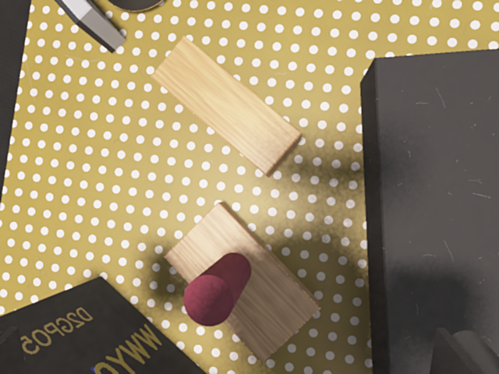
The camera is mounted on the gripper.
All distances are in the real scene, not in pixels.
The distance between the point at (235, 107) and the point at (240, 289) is 4 inches.
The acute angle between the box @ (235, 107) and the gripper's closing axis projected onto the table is 41 deg.
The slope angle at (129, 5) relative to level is 90 deg.
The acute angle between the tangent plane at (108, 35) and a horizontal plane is 90 deg.
